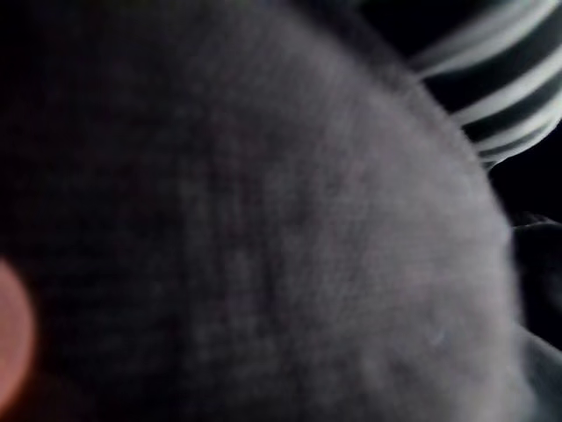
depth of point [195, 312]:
31 mm
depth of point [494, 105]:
66 mm
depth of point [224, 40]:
36 mm
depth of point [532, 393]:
64 mm
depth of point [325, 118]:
50 mm
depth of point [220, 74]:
36 mm
